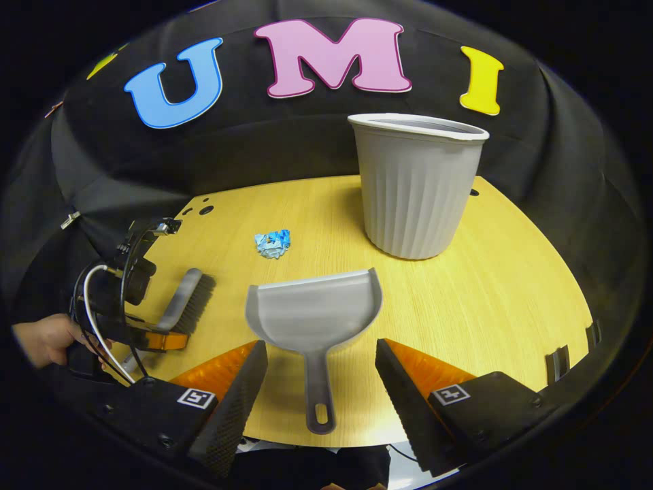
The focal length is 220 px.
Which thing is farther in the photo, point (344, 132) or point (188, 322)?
point (344, 132)

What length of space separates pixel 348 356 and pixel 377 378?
51 mm

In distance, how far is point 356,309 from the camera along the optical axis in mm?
294

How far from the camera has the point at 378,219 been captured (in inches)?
13.16

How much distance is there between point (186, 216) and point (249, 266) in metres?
0.375

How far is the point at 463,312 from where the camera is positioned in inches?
10.26

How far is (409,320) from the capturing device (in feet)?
0.887

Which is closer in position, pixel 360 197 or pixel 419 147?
pixel 419 147

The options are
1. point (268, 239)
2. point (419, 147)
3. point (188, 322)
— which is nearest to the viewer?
point (419, 147)

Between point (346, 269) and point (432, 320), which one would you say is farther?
point (346, 269)

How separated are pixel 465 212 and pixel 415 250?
0.212 metres

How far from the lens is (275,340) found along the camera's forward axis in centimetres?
27.0

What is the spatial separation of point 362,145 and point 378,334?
11.30 inches

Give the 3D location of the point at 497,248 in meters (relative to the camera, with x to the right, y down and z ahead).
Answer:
(0.333, 0.005, 0.327)

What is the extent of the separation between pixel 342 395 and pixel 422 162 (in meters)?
0.326

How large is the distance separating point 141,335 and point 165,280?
25.9cm

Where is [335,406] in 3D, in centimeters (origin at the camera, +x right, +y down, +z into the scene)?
(1.4, 21.8, 19.2)

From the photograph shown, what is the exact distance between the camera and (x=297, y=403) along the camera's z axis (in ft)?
0.652

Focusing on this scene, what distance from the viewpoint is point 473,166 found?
0.219 m

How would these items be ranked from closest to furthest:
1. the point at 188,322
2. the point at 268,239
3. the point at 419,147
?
the point at 419,147
the point at 188,322
the point at 268,239

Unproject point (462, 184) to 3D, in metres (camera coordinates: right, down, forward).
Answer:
(0.179, -0.091, 0.235)

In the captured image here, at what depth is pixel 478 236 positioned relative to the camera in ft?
1.177

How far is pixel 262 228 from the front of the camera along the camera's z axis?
0.477 m
